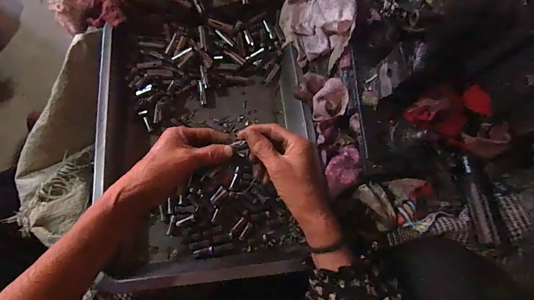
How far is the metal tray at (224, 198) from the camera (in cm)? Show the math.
Opposite edges: (151, 17), (151, 290)
Physical size ≈ 37.8 cm
Apparent size = 290 − 17 = 273 px
Focal length ≈ 300 px
Distance from the camera = focal length × physical size / apparent size = 300 × 37.8 / 273 = 41.5 cm
